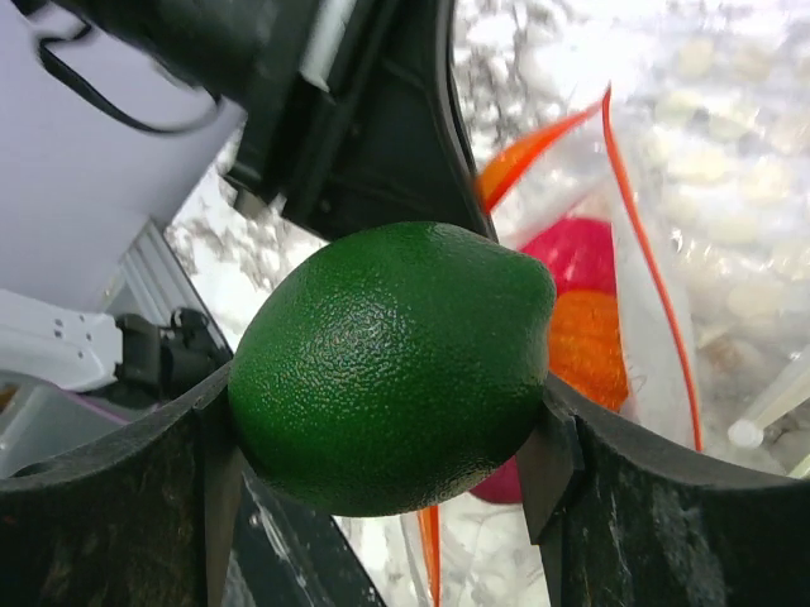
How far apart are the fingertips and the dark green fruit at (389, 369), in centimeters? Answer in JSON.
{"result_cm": 5.6}
